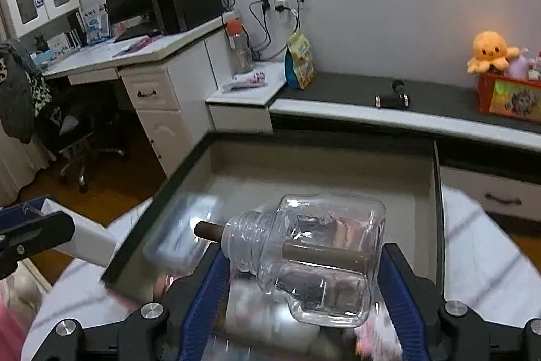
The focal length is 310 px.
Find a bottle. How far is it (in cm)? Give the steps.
Position in the image: (313, 253)
Edge pixels: (220, 238), (377, 267)
Span in the image = sqrt((377 - 220)**2 + (267 - 238)**2) = 160 px
True span ~ 5.8 cm
Depth = focal length * true span / span in the image = 310 * 5.8 / 160 = 11.2 cm
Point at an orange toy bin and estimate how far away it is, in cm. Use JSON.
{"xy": [502, 95], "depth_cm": 92.2}
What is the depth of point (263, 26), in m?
1.334
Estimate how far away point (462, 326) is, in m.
0.064
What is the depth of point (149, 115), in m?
1.225
